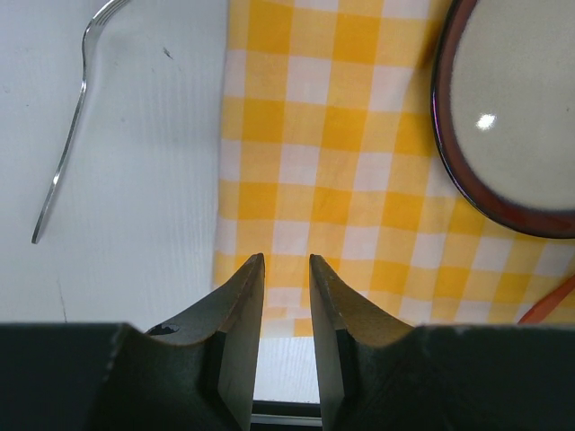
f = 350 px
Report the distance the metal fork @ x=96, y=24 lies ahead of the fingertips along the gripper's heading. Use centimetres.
13.1cm

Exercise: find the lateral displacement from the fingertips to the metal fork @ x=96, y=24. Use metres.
left 0.108m

